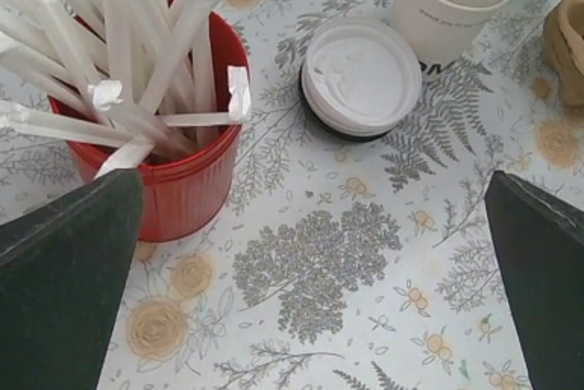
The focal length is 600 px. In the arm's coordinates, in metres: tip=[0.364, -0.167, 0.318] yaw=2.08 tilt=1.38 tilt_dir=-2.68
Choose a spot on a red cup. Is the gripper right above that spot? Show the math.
Red cup: pixel (185, 191)
Spot straight below the gripper: (227, 341)
Gap right in the image ~ -0.036 m
Gap up in the image ~ 0.065 m
Image right, in the arm's axes = (cos(yaw), sin(yaw)) = (cos(2.08), sin(2.08)) = (-0.487, 0.873)
Image up, in the arm's axes = (-sin(yaw), cos(yaw)) = (-0.873, -0.487)
Move = gap right * image right + gap up * image up = -0.036 * (-0.487, 0.873) + 0.065 * (-0.873, -0.487) = (-0.039, -0.063) m
Goal = tip + move = (0.364, -0.167) + (-0.039, -0.063) = (0.325, -0.230) m
Length of the move = sqrt((-0.039)**2 + (-0.063)**2) = 0.074 m
Lined up (within 0.02 m)? 0.074 >= 0.02, so no
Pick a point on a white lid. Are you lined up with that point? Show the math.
White lid: pixel (360, 70)
Spot straight below the gripper: (227, 341)
Gap right in the image ~ 0.085 m
Gap up in the image ~ 0.198 m
Image right, in the arm's axes = (cos(yaw), sin(yaw)) = (cos(2.08), sin(2.08)) = (-0.487, 0.873)
Image up, in the arm's axes = (-sin(yaw), cos(yaw)) = (-0.873, -0.487)
Move = gap right * image right + gap up * image up = 0.085 * (-0.487, 0.873) + 0.198 * (-0.873, -0.487) = (-0.214, -0.022) m
Goal = tip + move = (0.364, -0.167) + (-0.214, -0.022) = (0.150, -0.189) m
Length of the move = sqrt((-0.214)**2 + (-0.022)**2) = 0.215 m
Lined up (within 0.02 m)? 0.215 >= 0.02, so no
